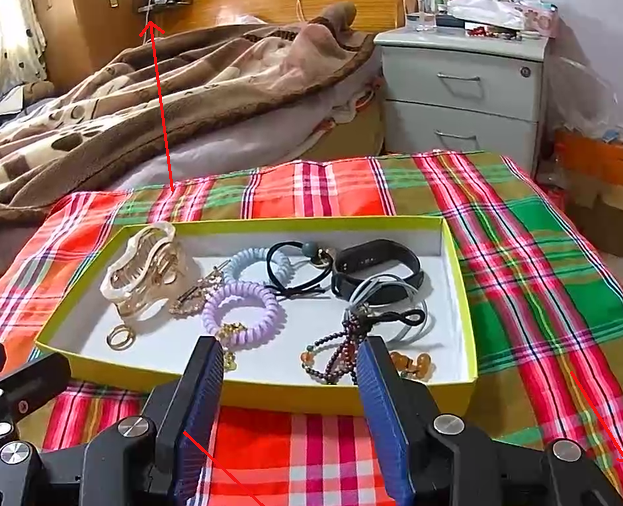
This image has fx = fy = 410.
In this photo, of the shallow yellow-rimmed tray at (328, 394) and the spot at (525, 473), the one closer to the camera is the spot at (525, 473).
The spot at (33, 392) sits 12.1 centimetres from the camera.
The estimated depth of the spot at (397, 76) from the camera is 89.3 centimetres.
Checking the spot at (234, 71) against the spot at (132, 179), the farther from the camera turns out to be the spot at (234, 71).
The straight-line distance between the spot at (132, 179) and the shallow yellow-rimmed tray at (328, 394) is 53.2 centimetres.
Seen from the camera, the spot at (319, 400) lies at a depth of 19.5 centimetres.
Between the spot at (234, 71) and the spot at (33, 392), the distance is 111.5 centimetres.
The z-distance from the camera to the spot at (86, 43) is 160.6 centimetres.
